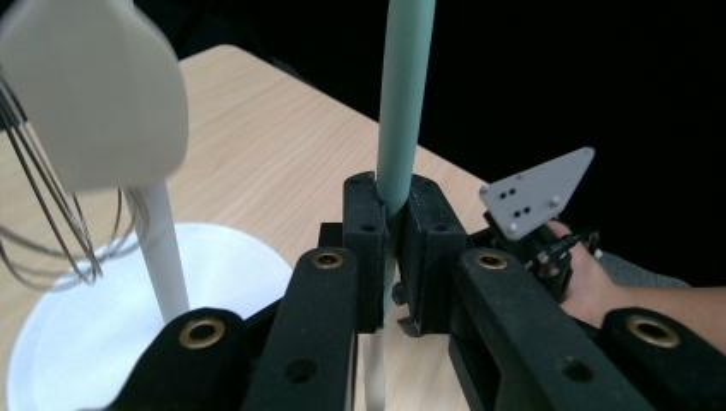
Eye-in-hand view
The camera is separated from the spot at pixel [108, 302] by 291 mm.
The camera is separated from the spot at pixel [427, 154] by 544 mm.
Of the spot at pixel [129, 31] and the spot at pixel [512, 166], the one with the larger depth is the spot at pixel [512, 166].
